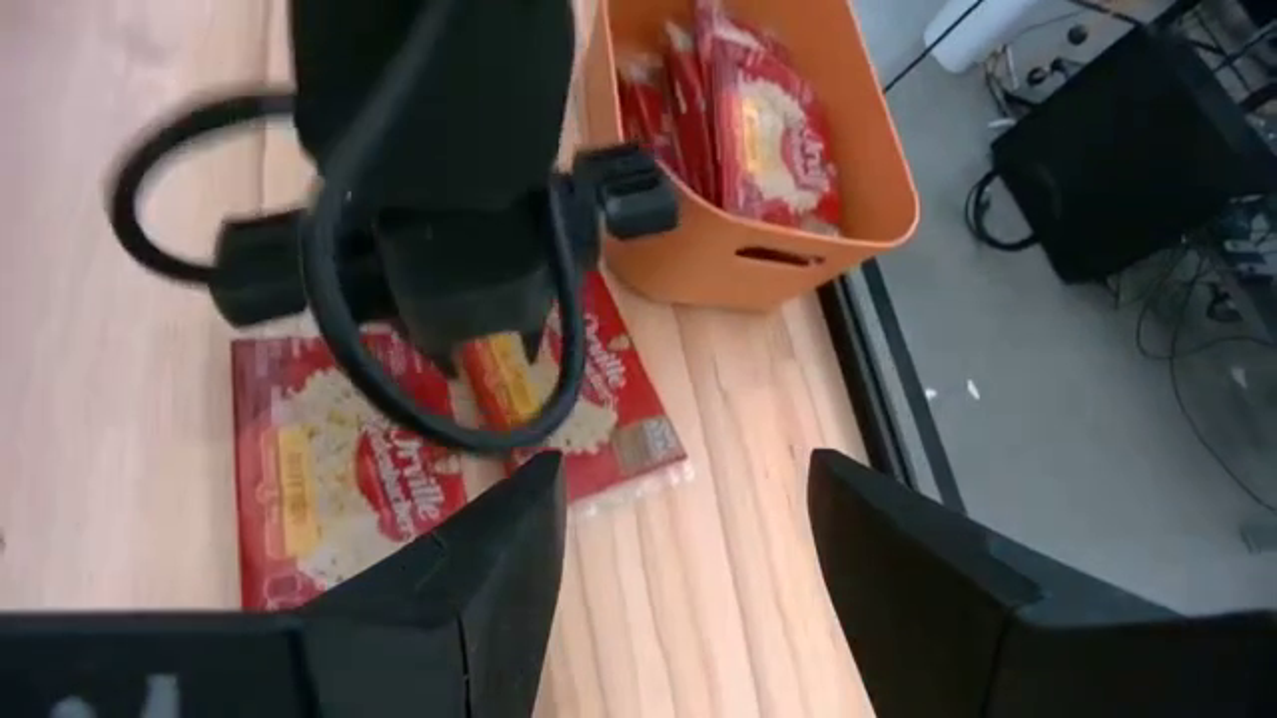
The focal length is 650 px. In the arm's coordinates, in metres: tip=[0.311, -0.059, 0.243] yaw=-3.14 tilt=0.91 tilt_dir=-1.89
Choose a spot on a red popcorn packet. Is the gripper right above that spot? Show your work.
Red popcorn packet: pixel (348, 487)
Going straight down, the gripper lands at: (460, 625)
Gap right in the picture ≈ -0.063 m
Gap up in the picture ≈ 0.060 m
Picture right, in the arm's axes = (cos(yaw), sin(yaw)) = (cos(-3.14), sin(-3.14)) = (-1.000, -0.002)
Picture up, in the arm's axes = (-sin(yaw), cos(yaw)) = (0.002, -1.000)
Move = gap right × picture right + gap up × picture up = -0.063 × (-1.000, -0.002) + 0.060 × (0.002, -1.000) = (0.063, -0.060) m
New position = tip + move = (0.311, -0.059) + (0.063, -0.060) = (0.374, -0.119) m
Length of the move = √(0.063² + (-0.060)²) = 0.087 m
Lined up (within 0.02 m)? 0.087 ≥ 0.02, so no
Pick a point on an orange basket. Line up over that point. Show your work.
Orange basket: pixel (733, 262)
Going straight down, the gripper lands at: (460, 625)
Gap right in the picture ≈ 0.123 m
Gap up in the picture ≈ 0.200 m
Picture right, in the arm's axes = (cos(yaw), sin(yaw)) = (cos(-3.14), sin(-3.14)) = (-1.000, -0.002)
Picture up, in the arm's axes = (-sin(yaw), cos(yaw)) = (0.002, -1.000)
Move = gap right × picture right + gap up × picture up = 0.123 × (-1.000, -0.002) + 0.200 × (0.002, -1.000) = (-0.123, -0.200) m
New position = tip + move = (0.311, -0.059) + (-0.123, -0.200) = (0.188, -0.259) m
Length of the move = √((-0.123)² + (-0.200)²) = 0.235 m
Lined up before moving (within 0.02 m)? 0.235 ≥ 0.02, so no
